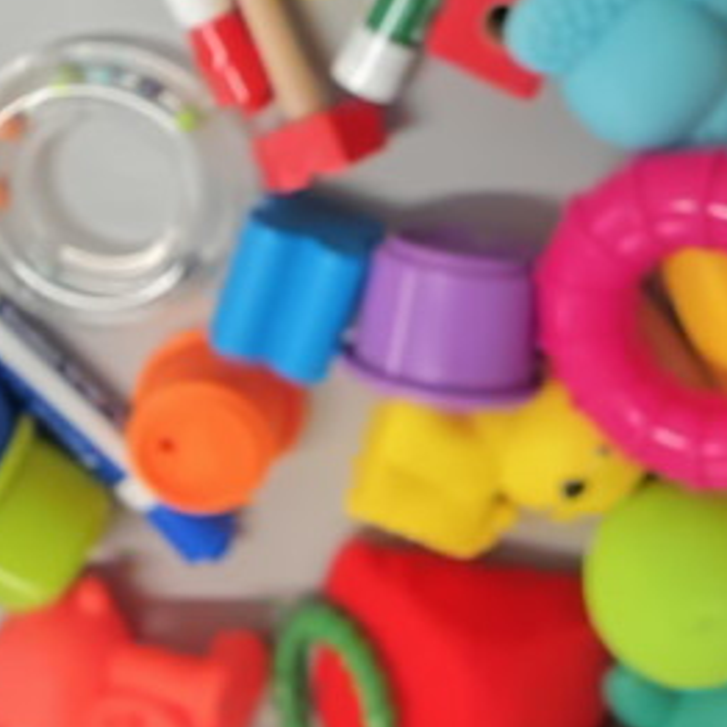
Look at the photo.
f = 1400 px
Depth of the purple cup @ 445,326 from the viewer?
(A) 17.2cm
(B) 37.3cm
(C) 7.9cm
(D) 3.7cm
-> B
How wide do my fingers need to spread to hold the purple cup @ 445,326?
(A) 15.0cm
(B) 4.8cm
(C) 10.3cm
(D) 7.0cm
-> B
